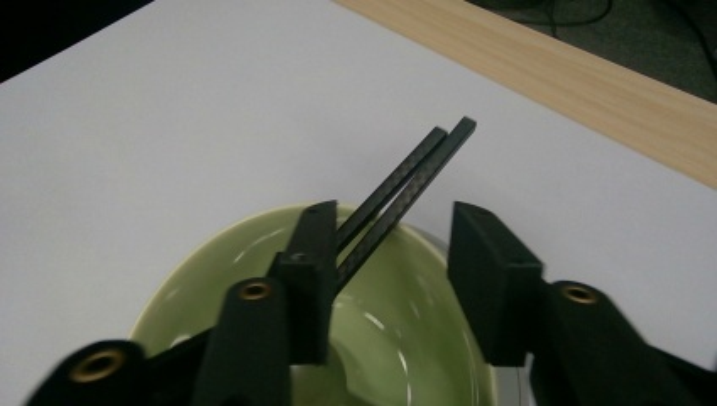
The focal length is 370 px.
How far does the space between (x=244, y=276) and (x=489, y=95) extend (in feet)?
0.681

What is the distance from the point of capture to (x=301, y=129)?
0.260 m

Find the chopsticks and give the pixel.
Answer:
(406,192)

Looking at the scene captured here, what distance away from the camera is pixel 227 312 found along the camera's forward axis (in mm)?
62

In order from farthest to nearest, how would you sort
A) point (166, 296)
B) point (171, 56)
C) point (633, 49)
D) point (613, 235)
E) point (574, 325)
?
point (633, 49)
point (171, 56)
point (613, 235)
point (166, 296)
point (574, 325)

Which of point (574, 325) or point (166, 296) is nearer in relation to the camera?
point (574, 325)

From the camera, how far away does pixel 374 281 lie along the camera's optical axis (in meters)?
0.160

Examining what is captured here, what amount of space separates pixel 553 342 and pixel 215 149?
24.5 centimetres

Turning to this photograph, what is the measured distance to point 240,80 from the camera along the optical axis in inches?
11.52

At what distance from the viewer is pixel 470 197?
0.222m

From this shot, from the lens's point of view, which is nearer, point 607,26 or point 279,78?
point 279,78

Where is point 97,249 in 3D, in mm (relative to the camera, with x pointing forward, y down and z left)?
(225, 29, 161)

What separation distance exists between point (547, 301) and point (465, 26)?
13.16 inches

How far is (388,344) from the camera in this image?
165mm

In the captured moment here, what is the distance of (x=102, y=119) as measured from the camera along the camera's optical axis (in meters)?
0.284

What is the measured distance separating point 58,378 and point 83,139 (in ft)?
0.931

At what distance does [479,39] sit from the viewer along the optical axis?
1.077 feet

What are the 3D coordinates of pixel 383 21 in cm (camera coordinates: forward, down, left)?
(35.2, -17.4, -2.4)
